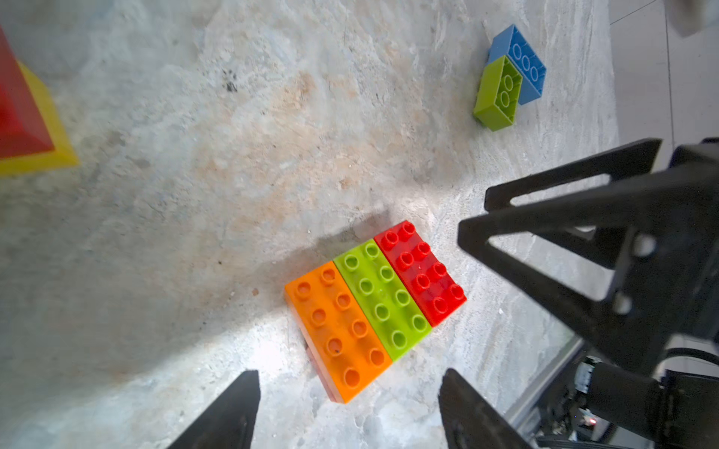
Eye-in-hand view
**Would the claim 'the green brick at 393,314 sits to the left of the blue brick at 510,44 from the camera's view' be a mistake?**
no

**In a horizontally flipped copy of this photo, is the green brick at 393,314 to the left or right of the blue brick at 510,44?**
right

**Assuming identical actual sizes, which would cover more pixels: the blue brick at 510,44 or the orange brick at 353,359?**
the orange brick

